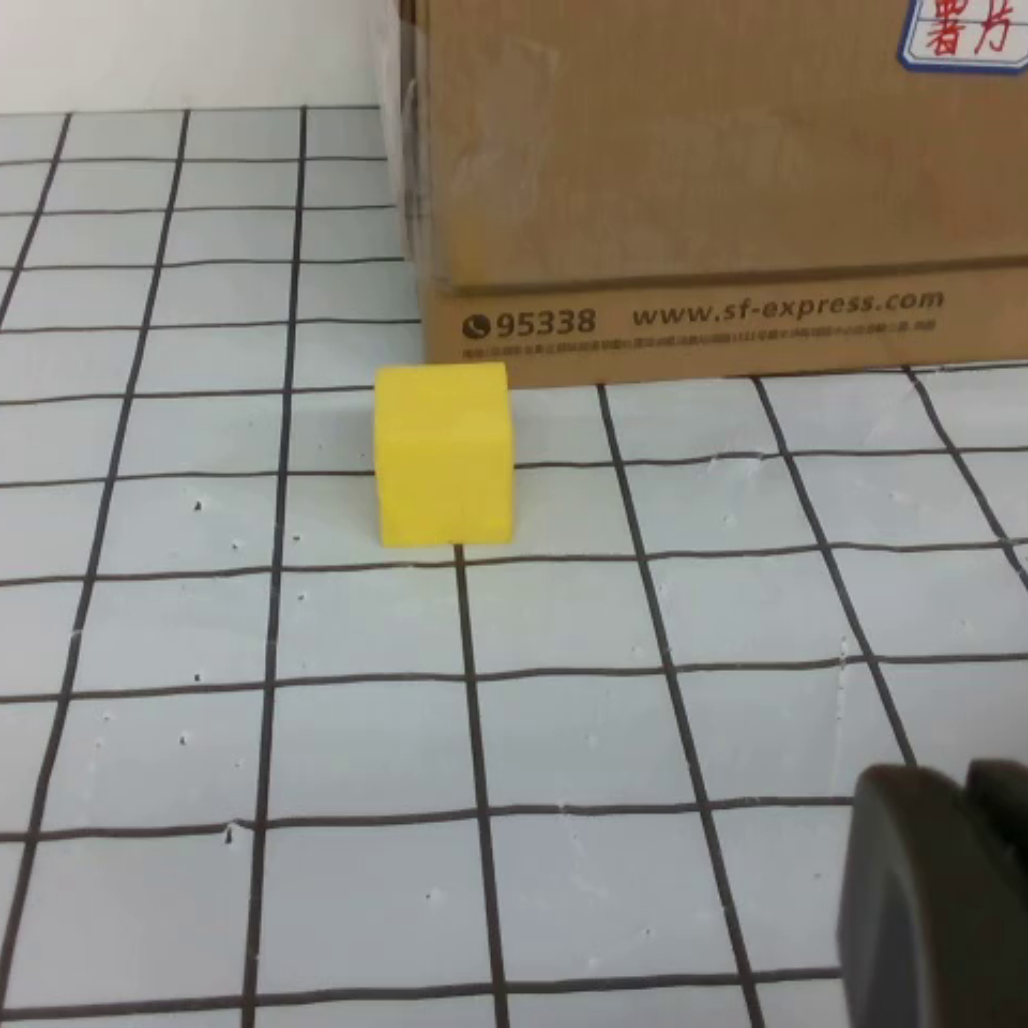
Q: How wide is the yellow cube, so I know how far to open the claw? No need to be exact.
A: 4 cm
